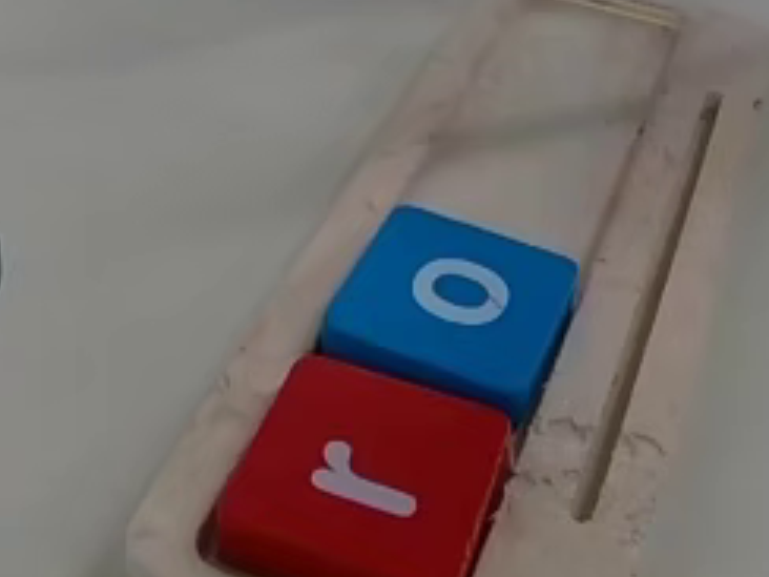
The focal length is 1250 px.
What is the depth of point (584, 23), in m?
0.248
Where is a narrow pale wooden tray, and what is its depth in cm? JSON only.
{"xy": [575, 118], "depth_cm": 22.1}
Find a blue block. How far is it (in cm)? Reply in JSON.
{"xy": [458, 307], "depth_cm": 16.7}
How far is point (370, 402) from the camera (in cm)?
15.2
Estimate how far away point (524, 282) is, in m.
0.172
